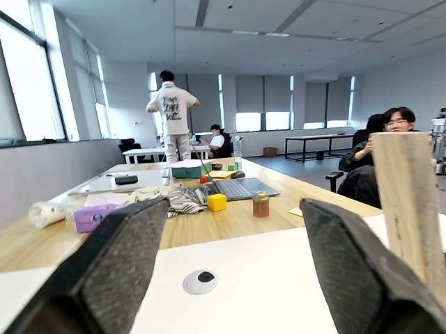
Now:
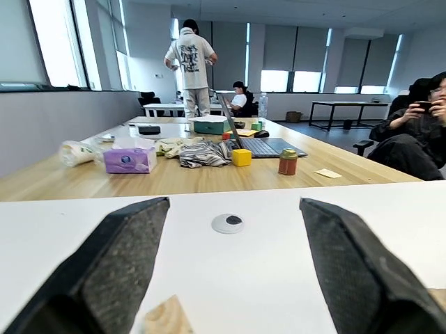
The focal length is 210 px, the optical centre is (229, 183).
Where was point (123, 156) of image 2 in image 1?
[95, 214]
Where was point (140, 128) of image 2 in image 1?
[116, 178]
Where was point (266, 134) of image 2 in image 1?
[242, 174]
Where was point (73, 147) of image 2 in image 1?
[43, 208]
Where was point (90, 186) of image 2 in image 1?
[58, 250]
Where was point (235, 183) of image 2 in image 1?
[210, 230]
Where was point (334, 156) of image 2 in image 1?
[305, 193]
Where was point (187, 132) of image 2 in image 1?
[165, 178]
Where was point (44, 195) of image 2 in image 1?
[9, 266]
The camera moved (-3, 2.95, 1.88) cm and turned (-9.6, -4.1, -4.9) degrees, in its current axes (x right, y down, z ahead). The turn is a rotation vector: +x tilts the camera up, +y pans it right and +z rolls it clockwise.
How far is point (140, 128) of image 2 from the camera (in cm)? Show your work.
In image 1: (116, 178)
Lens distortion: small
Corrected for the turn = (116, 178) rotated by (9.6, 4.1, 4.9) degrees = (135, 134)
Disparity in y = 134 − 128 = 6 px, too small to triangulate
Estimated depth ≈ 100.1 cm
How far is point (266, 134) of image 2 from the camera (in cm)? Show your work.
In image 1: (242, 174)
Lens distortion: small
Corrected for the turn = (242, 174) rotated by (9.6, 4.1, 4.9) degrees = (260, 140)
Disparity in x = 260 − 266 = -6 px, too small to triangulate
Estimated depth ≈ 101.8 cm
